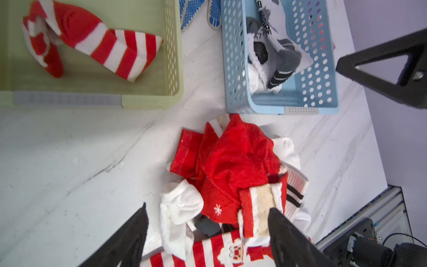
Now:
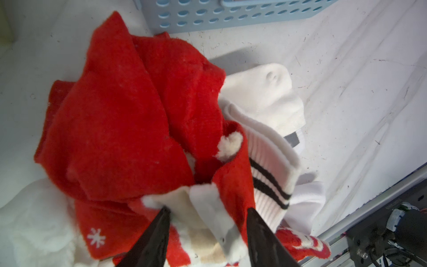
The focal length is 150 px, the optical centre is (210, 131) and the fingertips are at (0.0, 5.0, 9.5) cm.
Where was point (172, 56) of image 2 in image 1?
[256, 132]
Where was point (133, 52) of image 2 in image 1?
[245, 130]
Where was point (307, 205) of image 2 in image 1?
[301, 221]
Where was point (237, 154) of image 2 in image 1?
[286, 175]
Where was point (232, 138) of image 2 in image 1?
[284, 168]
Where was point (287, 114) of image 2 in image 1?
[293, 162]
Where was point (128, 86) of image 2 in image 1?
[244, 143]
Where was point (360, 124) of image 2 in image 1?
[325, 174]
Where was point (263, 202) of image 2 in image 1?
[287, 205]
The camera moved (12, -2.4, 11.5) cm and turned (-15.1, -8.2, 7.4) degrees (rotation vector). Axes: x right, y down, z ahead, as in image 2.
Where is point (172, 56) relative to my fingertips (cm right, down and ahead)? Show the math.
Match in image 1: (256, 132)
Lens distortion: small
With the camera's turn undone = (256, 132) rotated by (15.1, 8.2, -7.4) degrees = (280, 82)
Disparity in x = 280 − 172 = 108 px
Pixels from centre = 280 − 210 = 70 px
Depth = (focal length × move right − pixels from centre × move ahead) ÷ disparity = (150 × 12 − 70 × 11.5) ÷ 108 = (1800 − 805) ÷ 108 = 995 ÷ 108 = 9.2 cm
Right of the camera ≈ -2.3 cm
Down from the camera ≈ -4.3 cm
Offset = (right, down, depth) − fingertips = (-2.3, -4.3, 9.2) − (0.0, 5.0, 9.5) = (-2.3, -9.3, -0.3) cm
Between the fingers? no
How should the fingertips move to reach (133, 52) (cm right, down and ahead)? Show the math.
Match in image 1: (245, 130)
Lens distortion: small
With the camera's turn undone = (245, 130) rotated by (15.1, 8.2, -7.4) degrees = (268, 82)
Disparity in x = 268 − 133 = 135 px
Pixels from centre = 268 − 210 = 58 px
Depth = (focal length × move right − pixels from centre × move ahead) ÷ disparity = (150 × 12 − 58 × 11.5) ÷ 135 = (1800 − 667) ÷ 135 = 1133 ÷ 135 = 8.4 cm
Right of the camera ≈ -4.3 cm
Down from the camera ≈ -4.1 cm
Offset = (right, down, depth) − fingertips = (-4.3, -4.1, 8.4) − (0.0, 5.0, 9.5) = (-4.3, -9.1, -1.1) cm
Between the fingers? no
